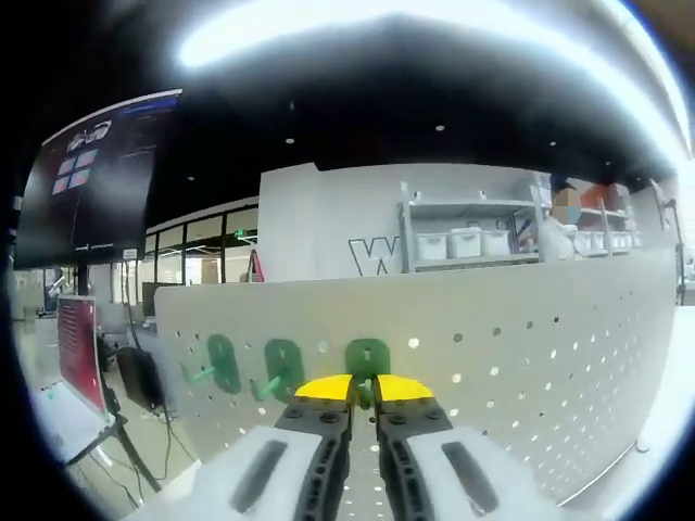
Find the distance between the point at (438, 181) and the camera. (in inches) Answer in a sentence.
The camera sees the point at (438, 181) at a depth of 103.1 in.
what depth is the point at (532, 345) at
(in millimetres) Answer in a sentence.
Relative to the camera, the point at (532, 345) sits at a depth of 111 mm.
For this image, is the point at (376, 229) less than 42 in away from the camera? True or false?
false
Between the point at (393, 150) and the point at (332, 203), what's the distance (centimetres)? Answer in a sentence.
The Euclidean distance from the point at (393, 150) to the point at (332, 203) measures 99.4 cm.
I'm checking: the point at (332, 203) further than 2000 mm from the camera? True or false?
true
